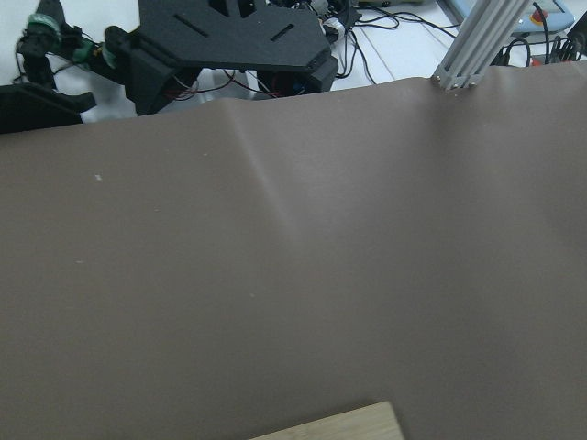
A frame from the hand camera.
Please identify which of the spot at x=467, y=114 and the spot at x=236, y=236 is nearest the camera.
spot at x=236, y=236

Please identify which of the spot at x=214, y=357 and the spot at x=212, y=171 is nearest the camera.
spot at x=214, y=357

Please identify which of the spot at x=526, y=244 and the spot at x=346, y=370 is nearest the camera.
spot at x=346, y=370

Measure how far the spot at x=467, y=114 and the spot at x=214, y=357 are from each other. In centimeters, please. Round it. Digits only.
48

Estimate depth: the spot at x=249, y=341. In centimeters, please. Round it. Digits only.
39

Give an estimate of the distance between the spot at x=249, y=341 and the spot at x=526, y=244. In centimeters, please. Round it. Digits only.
35

